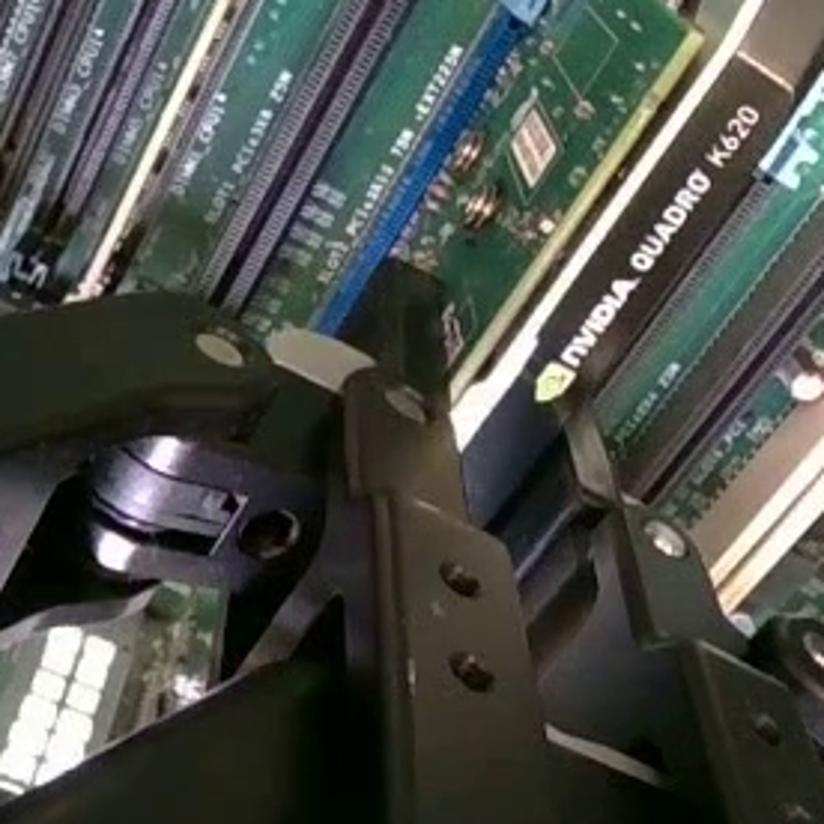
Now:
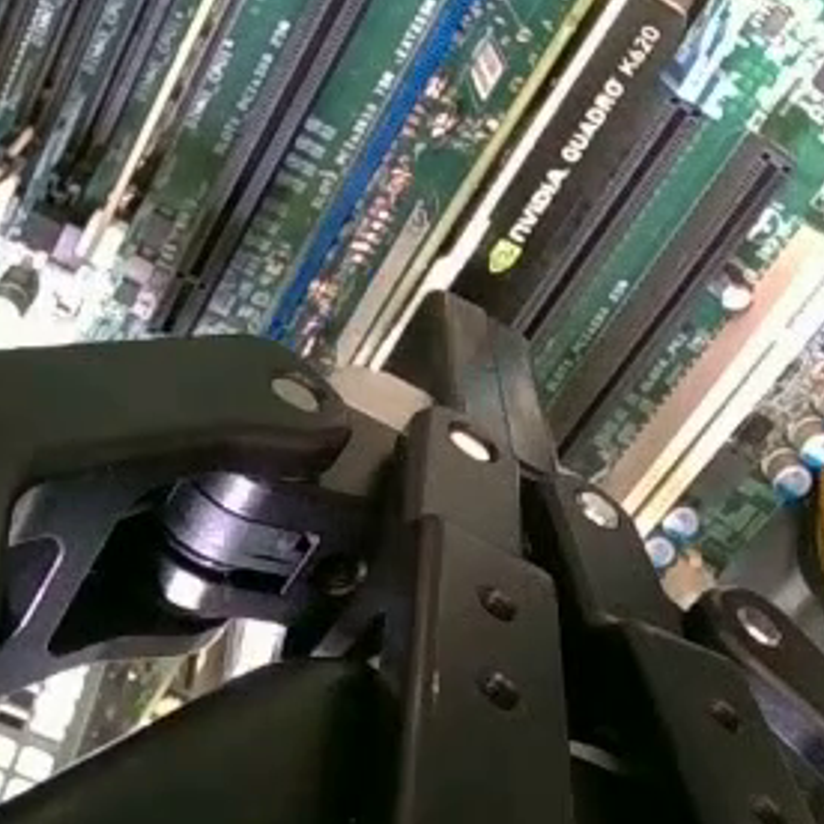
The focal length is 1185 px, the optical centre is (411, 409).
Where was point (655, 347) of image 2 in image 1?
[712, 439]
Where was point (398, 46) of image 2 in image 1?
[419, 100]
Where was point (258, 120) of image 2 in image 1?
[256, 185]
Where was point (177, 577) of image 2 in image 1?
moved
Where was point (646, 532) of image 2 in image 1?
hidden
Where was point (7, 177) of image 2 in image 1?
out of view
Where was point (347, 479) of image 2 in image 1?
moved
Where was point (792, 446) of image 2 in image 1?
out of view
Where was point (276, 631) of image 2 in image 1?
out of view
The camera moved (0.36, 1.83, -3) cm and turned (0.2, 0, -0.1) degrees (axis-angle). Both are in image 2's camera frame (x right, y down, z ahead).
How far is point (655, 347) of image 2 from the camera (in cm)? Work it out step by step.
Match in image 1: (712, 439)
Lens distortion: small
Without the rotation = (712, 439) rotated by (-0.2, 0, 0.1) degrees = (712, 444)
Shift in y = 444 − 347 = 97 px
Pixels from centre = 444 − 409 = 35 px
Depth = (focal length × move down − pixels from centre × move ahead) / shift = (1185 × 1.83 − 35 × (-3)) / 97 = (2168.55 − (-105)) / 97 = 2273.55 / 97 = 23.4 cm
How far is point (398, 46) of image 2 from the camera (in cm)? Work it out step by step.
Match in image 1: (419, 100)
Lens distortion: small
Without the rotation = (419, 100) rotated by (-0.2, 0, 0.1) degrees = (420, 104)
Shift in y = 104 − 46 = 58 px
Pixels from centre = 104 − 409 = -305 px
Depth = (focal length × move down − pixels from centre × move ahead) / shift = (1185 × 1.83 − (-305) × (-3)) / 58 = (2168.55 − 915) / 58 = 1253.55 / 58 = 21.6 cm
